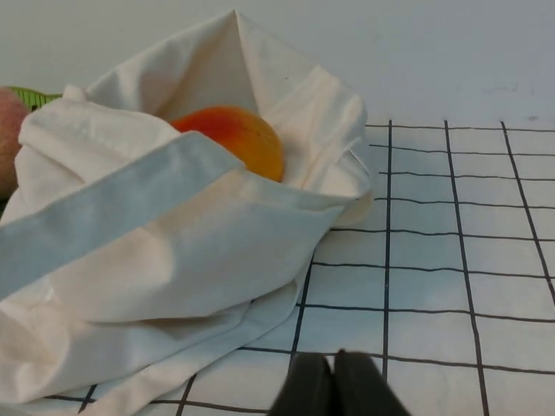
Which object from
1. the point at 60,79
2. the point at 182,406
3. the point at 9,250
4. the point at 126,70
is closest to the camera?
the point at 9,250

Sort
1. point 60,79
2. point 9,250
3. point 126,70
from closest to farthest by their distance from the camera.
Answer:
point 9,250 → point 126,70 → point 60,79

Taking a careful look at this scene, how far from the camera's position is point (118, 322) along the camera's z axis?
0.945ft

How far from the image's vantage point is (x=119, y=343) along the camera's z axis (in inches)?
11.33

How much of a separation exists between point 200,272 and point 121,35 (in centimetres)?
28.9

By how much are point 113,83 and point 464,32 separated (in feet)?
0.86

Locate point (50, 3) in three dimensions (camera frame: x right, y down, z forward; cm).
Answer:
(-16.4, -14.8, 48.5)

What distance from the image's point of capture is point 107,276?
263mm

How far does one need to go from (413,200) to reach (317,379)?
12.75 inches

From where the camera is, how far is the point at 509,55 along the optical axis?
0.48 m

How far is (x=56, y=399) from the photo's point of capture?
282mm

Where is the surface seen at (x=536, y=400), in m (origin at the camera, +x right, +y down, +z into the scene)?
(0.112, 0.083, 0.279)

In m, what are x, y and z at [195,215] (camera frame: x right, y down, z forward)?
(-0.032, 0.003, 0.257)

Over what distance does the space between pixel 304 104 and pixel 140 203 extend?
0.19m

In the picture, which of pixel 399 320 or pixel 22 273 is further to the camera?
pixel 399 320

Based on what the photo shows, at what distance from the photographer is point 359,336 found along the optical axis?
12.26 inches

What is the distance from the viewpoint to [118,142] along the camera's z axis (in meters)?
0.27

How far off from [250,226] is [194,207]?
0.99 inches

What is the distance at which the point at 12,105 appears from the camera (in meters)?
0.38

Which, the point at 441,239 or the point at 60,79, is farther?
the point at 60,79

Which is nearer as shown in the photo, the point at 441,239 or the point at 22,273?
the point at 22,273

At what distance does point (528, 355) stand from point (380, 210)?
0.13m

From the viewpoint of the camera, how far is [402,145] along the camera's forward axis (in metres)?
0.47
